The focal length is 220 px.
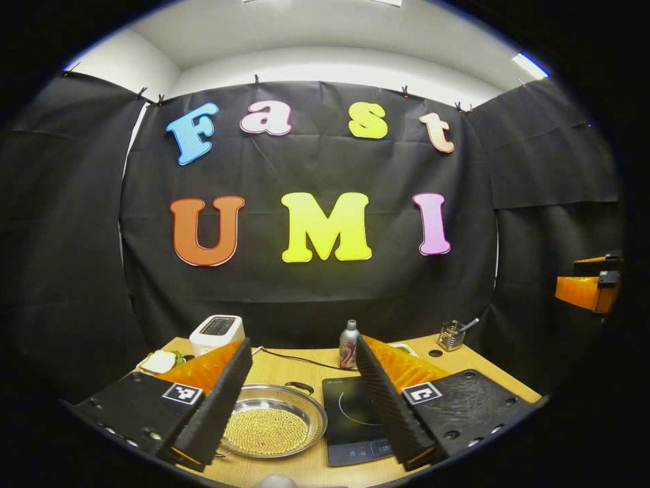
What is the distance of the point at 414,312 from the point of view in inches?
31.60

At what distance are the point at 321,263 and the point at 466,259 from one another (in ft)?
2.15

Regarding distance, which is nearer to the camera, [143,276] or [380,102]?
[143,276]

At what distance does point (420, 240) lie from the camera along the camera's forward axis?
82.0 centimetres

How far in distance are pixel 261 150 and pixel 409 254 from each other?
0.75m

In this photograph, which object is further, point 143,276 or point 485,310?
point 485,310

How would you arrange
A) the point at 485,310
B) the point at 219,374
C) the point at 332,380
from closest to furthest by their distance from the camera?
the point at 219,374
the point at 332,380
the point at 485,310

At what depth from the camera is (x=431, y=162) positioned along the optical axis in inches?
34.02

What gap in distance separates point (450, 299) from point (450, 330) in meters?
0.29

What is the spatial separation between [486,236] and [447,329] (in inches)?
21.28

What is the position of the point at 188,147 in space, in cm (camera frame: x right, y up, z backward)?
(-57.6, 47.8, -71.0)

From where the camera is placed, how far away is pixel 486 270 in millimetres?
795

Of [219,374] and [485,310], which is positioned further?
[485,310]

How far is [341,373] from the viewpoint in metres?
0.53

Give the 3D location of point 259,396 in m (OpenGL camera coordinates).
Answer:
(-0.138, -0.387, -0.356)

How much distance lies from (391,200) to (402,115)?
57.5 cm

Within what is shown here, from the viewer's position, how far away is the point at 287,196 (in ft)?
2.47

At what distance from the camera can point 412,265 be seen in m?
0.81

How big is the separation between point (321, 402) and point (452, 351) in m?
0.47

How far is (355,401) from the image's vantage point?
1.159 feet

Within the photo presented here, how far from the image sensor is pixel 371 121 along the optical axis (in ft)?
2.75

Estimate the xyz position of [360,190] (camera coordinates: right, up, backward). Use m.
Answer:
(0.138, 0.231, -0.801)

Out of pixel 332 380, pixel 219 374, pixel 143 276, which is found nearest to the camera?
pixel 219 374
